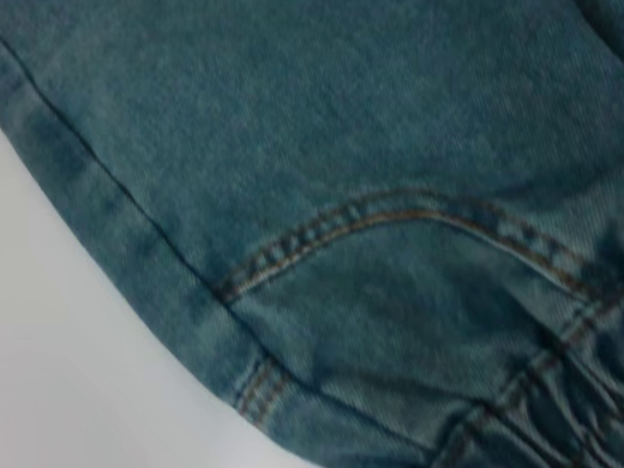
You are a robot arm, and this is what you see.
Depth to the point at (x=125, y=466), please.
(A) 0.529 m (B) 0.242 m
(B) 0.242 m
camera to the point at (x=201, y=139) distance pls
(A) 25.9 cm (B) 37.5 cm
(A) 25.9 cm
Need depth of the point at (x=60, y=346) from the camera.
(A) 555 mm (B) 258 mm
(B) 258 mm
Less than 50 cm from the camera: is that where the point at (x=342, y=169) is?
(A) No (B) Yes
(B) Yes
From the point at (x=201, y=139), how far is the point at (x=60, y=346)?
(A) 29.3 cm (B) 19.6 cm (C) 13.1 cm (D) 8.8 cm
(D) 8.8 cm
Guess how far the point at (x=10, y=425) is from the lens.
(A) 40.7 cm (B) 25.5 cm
(B) 25.5 cm
